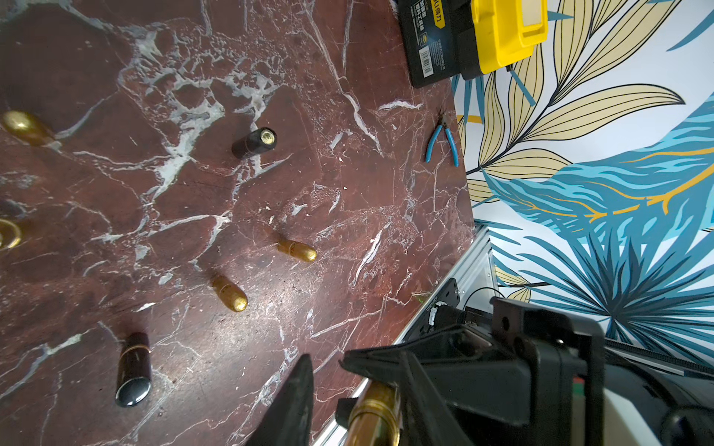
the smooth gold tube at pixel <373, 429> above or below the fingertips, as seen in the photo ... Below
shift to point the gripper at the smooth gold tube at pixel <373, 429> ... Right 6mm / down 10mm
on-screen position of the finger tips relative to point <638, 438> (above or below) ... Above
